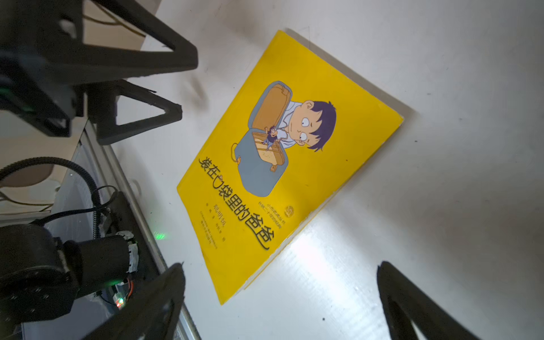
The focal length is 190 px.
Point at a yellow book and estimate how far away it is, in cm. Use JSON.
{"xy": [303, 126], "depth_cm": 17.2}
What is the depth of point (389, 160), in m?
0.146
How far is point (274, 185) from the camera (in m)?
0.179
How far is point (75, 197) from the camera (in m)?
0.412
